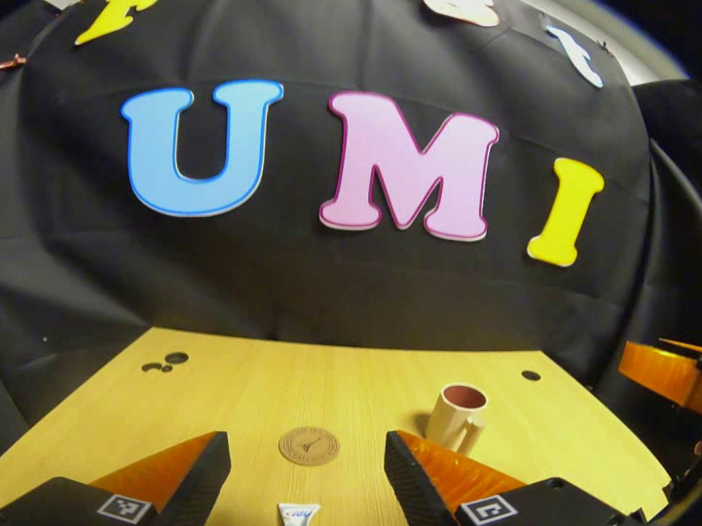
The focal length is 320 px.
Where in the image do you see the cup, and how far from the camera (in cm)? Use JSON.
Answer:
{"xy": [458, 416], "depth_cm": 35.7}

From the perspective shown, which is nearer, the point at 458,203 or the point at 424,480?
the point at 424,480

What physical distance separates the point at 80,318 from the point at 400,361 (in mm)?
761

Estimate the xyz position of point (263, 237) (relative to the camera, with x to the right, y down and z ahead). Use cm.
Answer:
(-17.1, -5.9, 59.6)

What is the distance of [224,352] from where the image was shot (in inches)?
23.02

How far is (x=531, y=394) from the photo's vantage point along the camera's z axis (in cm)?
57.6

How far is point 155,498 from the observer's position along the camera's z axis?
5.7 centimetres

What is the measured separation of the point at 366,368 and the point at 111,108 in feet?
2.718

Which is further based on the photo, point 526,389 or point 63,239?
point 526,389

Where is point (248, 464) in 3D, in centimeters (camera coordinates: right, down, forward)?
(-12.5, 29.1, 30.5)

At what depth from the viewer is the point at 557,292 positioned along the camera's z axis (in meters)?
0.710

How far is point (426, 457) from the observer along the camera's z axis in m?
0.105

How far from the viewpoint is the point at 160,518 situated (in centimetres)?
4.6

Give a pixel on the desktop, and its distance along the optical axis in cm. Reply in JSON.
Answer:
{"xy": [233, 384], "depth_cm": 48.1}

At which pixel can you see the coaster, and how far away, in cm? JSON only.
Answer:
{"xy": [309, 445], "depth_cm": 36.3}

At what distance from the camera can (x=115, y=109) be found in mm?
423

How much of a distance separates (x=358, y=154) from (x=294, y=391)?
509mm

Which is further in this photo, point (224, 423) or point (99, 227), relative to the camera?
point (99, 227)

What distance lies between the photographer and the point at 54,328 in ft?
1.509

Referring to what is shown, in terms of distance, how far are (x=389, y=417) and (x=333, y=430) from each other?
0.348ft
